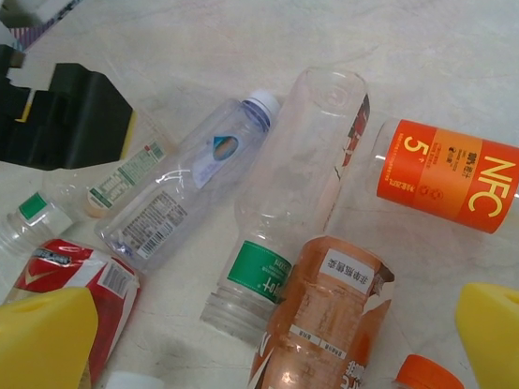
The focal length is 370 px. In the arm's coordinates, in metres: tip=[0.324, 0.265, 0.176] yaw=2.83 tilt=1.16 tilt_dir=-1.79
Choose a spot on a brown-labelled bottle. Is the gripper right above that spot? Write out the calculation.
Brown-labelled bottle: pixel (324, 315)
Going straight down, the gripper lands at: (321, 379)
Error right in the image ≈ 0.005 m
Error up in the image ≈ 0.028 m
Image right, in the arm's axes = (cos(yaw), sin(yaw)) = (cos(2.83), sin(2.83)) = (-0.952, 0.307)
Image up, in the arm's axes = (-sin(yaw), cos(yaw)) = (-0.307, -0.952)
Move = error right × image right + error up × image up = 0.005 × (-0.952, 0.307) + 0.028 × (-0.307, -0.952) = (-0.013, -0.025) m
Goal = tip + move = (0.324, 0.265) + (-0.013, -0.025) = (0.311, 0.240) m
Distance to move = √((-0.013)² + (-0.025)²) = 0.028 m
Lined up (within 0.02 m)? 0.028 ≥ 0.02, so no
